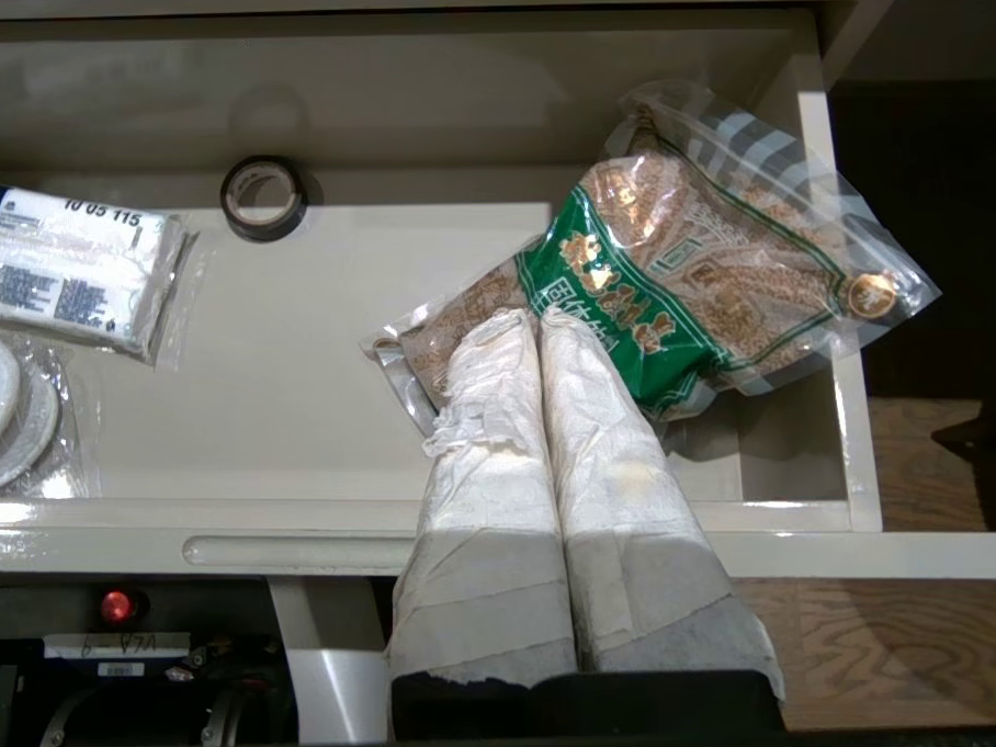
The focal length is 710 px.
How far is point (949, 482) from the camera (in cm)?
85.7
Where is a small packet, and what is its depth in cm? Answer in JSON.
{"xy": [37, 264], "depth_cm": 49.0}
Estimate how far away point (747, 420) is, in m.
0.470
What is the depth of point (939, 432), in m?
0.858
